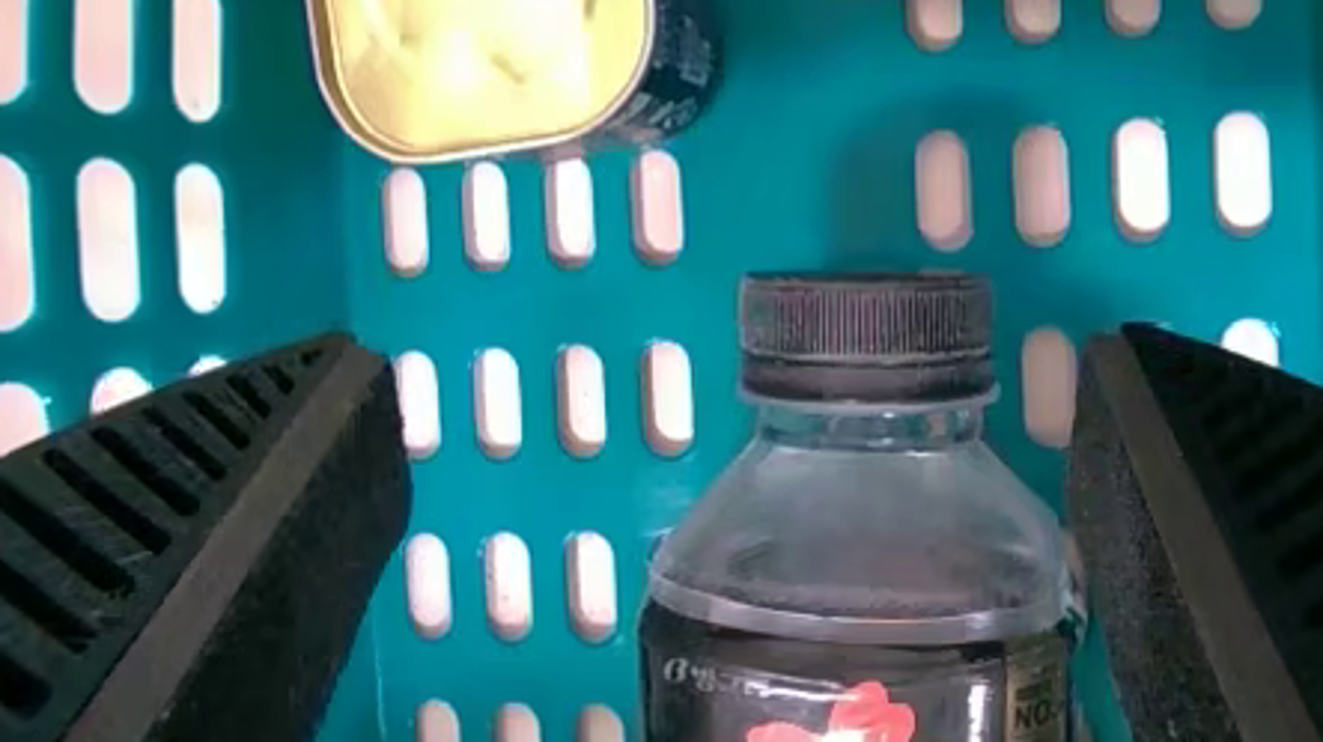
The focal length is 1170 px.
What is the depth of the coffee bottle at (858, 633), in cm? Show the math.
Real size ~ 6.1 cm
Edges: (642, 633), (1074, 633)
Size in the image = 1074 - 642 = 432 px
Distance from the camera = focal length * real size / size in the image = 1170 * 6.1 / 432 = 16.5 cm
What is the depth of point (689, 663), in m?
0.155
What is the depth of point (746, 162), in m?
0.224
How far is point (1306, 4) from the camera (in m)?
0.205
